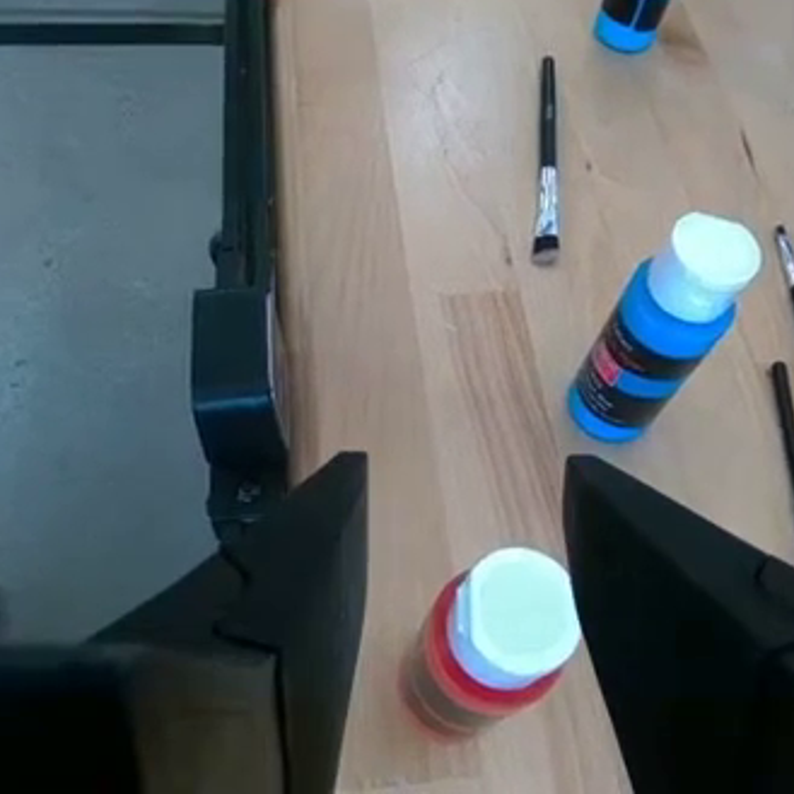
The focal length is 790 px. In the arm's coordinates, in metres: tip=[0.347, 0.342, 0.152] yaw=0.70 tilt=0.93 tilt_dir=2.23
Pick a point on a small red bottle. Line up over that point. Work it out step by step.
Small red bottle: pixel (491, 633)
Spot straight below the gripper: (427, 638)
Error right in the picture ≈ 0.010 m
Error up in the picture ≈ -0.005 m
Picture right, in the arm's axes = (cos(yaw), sin(yaw)) = (cos(0.70), sin(0.70)) = (0.765, 0.644)
Picture up, in the arm's axes = (-sin(yaw), cos(yaw)) = (-0.644, 0.765)
Move = error right × picture right + error up × picture up = 0.010 × (0.765, 0.644) + (-0.005) × (-0.644, 0.765) = (0.011, 0.003) m
New position = tip + move = (0.347, 0.342) + (0.011, 0.003) = (0.358, 0.345) m
Length of the move = √(0.011² + 0.003²) = 0.011 m
Already lined up (within 0.02 m)? 0.011 < 0.02, so yes
